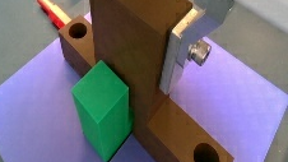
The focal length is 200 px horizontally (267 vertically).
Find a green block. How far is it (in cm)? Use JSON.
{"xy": [102, 108], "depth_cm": 13.7}
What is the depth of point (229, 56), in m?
0.23
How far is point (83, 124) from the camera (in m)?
0.17
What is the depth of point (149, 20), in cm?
11.4
